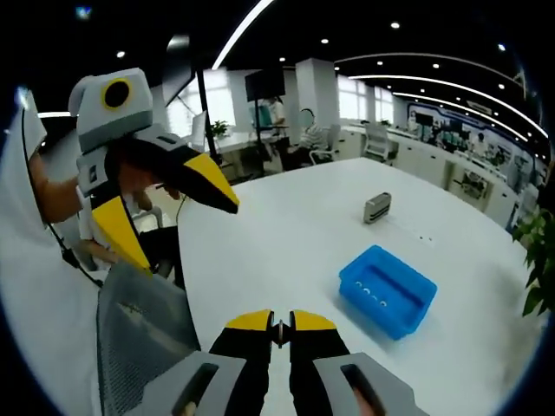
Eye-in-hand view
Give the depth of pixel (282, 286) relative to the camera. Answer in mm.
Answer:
339 millimeters
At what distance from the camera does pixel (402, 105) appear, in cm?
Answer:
520.8 centimeters
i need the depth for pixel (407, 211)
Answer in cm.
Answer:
52.3 centimeters
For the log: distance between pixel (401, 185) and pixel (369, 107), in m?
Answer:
6.323 meters
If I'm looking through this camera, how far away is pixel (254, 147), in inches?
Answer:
96.8 inches
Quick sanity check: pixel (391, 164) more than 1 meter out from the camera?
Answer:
Yes
